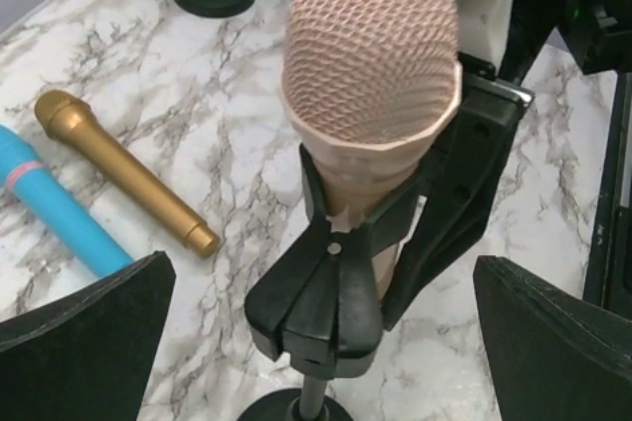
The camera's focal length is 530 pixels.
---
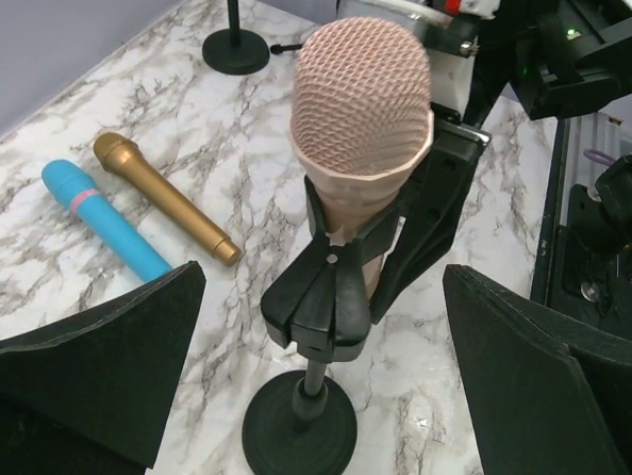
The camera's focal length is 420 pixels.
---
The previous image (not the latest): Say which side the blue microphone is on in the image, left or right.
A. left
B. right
A. left
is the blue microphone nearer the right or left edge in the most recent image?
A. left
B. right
A. left
